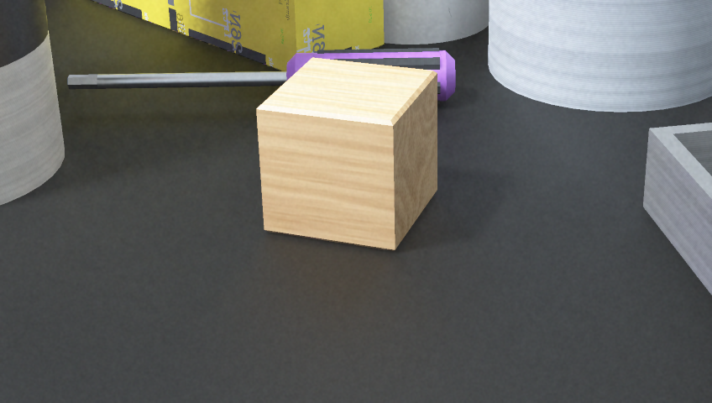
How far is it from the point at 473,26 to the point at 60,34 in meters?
0.157

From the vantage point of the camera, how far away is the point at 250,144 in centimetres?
42.0

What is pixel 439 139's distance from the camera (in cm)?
42.0

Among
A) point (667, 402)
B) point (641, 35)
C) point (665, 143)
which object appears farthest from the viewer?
point (641, 35)

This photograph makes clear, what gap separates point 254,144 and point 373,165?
0.082 meters

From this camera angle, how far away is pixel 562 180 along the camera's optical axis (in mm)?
392

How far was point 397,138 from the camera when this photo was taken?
0.344 meters

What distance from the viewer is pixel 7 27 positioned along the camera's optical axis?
373 millimetres

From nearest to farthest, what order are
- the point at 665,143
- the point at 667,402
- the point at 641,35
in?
the point at 667,402, the point at 665,143, the point at 641,35

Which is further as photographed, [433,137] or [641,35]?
[641,35]

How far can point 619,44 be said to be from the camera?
425mm

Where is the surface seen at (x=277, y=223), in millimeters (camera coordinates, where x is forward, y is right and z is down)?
(365, -21, 6)

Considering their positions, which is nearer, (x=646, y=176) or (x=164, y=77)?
(x=646, y=176)

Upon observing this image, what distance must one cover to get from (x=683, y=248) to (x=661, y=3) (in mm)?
103

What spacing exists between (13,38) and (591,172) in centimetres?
16.9

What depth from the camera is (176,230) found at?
0.371 metres

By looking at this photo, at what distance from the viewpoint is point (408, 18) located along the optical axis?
492 millimetres

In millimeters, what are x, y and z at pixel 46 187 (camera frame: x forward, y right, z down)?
(397, -91, -4)

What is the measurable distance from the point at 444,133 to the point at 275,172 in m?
0.084

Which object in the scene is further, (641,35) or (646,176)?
(641,35)

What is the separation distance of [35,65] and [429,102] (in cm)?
11.4

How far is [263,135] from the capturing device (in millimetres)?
354

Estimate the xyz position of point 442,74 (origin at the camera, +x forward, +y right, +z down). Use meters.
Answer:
(0.435, 0.028, -0.041)
